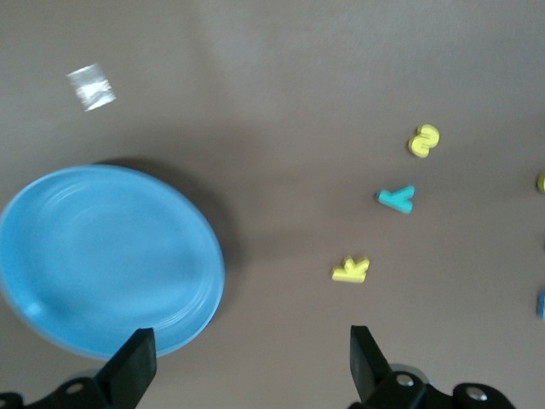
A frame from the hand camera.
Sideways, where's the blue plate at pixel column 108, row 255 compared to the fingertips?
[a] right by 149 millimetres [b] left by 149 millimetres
b
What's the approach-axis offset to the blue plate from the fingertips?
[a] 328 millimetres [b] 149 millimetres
b
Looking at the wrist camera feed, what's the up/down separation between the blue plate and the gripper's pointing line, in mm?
Up by 4 millimetres
